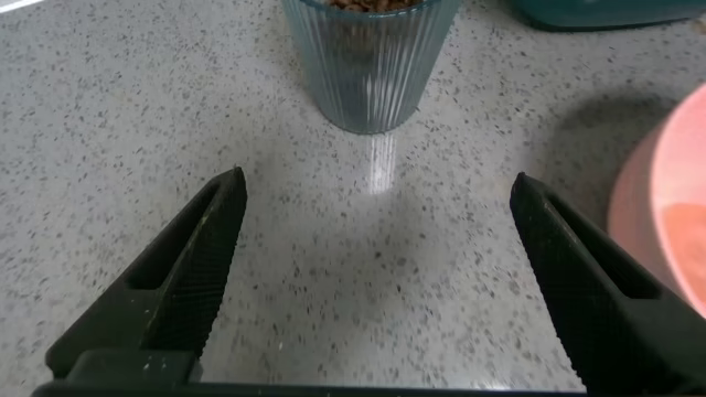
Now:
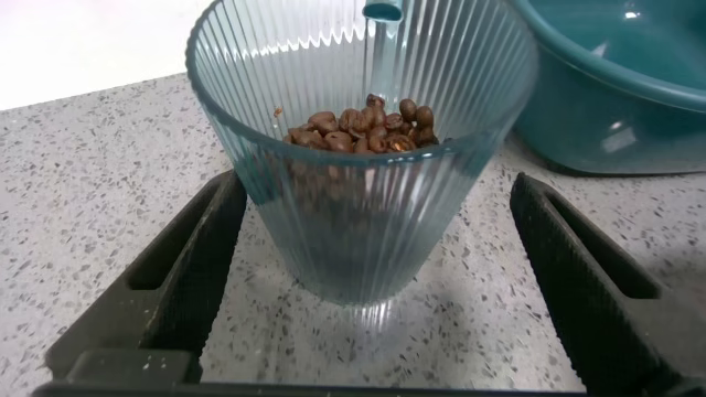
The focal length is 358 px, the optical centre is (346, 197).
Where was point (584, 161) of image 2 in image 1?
[556, 16]
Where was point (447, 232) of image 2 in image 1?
[442, 76]
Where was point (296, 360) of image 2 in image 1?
[338, 160]
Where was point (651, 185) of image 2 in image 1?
[612, 37]
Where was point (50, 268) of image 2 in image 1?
[161, 111]
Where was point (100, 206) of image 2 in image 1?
[183, 67]
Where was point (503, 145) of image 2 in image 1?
[497, 6]
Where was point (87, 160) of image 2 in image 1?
[162, 31]
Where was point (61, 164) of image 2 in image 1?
[143, 35]
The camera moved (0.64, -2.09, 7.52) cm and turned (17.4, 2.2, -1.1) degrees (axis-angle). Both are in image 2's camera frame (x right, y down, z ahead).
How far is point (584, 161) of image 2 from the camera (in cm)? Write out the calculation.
Same point in image 1: (556, 16)
Lens distortion: small
Corrected for the turn = (556, 16) rotated by (-17.4, -2.2, 1.1) degrees = (522, 143)
Shift in x = 522 − 584 = -62 px
Pixels from centre = 522 − 346 = 176 px
Depth = (focal length × move right − pixels from centre × move ahead) ÷ shift = (358 × 0.64 − 176 × 7.52) ÷ (-62) = (229.12 − 1323.52) ÷ (-62) = -1094.4 ÷ (-62) = 17.7 cm
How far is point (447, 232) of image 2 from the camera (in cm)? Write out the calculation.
Same point in image 1: (442, 76)
Lens distortion: small
Corrected for the turn = (442, 76) rotated by (-17.4, -2.2, 1.1) degrees = (424, 191)
Shift in y = 191 − 232 = -41 px
Pixels from centre = 191 − 197 = -6 px
Depth = (focal length × move down − pixels from centre × move ahead) ÷ shift = (358 × (-2.09) − (-6) × 7.52) ÷ (-41) = (-748.22 − (-45.12)) ÷ (-41) = -703.1 ÷ (-41) = 17.1 cm
